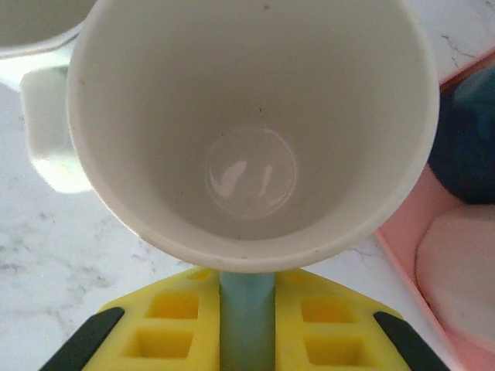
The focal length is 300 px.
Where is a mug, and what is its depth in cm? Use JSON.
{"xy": [247, 100], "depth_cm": 12.3}
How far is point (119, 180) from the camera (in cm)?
6.9
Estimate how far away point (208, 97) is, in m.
0.115
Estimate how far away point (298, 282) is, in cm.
7.7
